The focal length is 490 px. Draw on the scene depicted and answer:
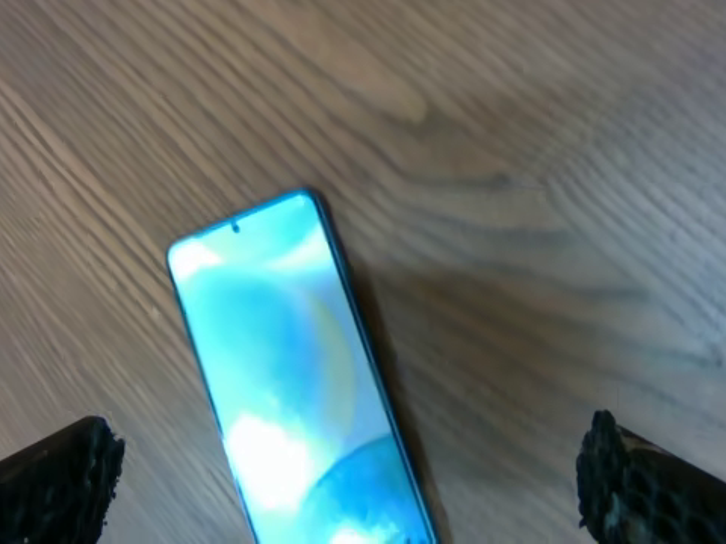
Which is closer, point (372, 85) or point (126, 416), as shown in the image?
point (372, 85)

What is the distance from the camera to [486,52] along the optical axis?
18.0 cm

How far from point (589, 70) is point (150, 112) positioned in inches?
7.17

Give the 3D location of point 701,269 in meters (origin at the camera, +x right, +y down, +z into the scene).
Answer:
(0.112, -0.001, 0.163)

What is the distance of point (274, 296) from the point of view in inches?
7.69

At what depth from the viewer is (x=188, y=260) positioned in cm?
20.6

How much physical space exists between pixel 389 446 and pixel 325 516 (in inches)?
1.57

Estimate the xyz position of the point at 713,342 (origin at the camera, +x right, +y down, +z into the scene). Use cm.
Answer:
(11.5, 2.3, 16.2)

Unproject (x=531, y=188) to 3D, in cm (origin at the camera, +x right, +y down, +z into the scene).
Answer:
(6.0, -3.0, 17.7)

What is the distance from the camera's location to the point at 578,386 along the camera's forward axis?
174 mm

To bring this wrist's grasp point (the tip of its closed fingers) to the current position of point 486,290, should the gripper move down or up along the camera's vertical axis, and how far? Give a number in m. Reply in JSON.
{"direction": "up", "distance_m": 0.027}

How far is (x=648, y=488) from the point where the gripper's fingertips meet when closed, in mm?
51

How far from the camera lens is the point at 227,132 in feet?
0.69

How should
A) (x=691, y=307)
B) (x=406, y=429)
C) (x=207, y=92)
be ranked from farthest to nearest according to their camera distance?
(x=207, y=92) > (x=406, y=429) > (x=691, y=307)

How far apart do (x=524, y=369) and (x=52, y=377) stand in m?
0.22

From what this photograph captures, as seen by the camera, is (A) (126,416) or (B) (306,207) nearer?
(B) (306,207)

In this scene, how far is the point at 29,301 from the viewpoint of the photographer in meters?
0.24

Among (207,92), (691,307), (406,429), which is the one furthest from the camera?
(207,92)

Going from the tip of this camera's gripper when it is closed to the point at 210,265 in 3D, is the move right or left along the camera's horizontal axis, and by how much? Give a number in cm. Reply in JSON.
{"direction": "left", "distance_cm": 6.1}

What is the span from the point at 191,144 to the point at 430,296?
4.88 inches

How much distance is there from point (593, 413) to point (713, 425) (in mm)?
36

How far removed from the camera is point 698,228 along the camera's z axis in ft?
0.53

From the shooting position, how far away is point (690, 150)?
0.534 ft

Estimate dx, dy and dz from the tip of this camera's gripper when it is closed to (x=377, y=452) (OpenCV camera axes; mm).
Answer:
(8, 34, 90)

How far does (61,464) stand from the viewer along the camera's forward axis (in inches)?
3.09
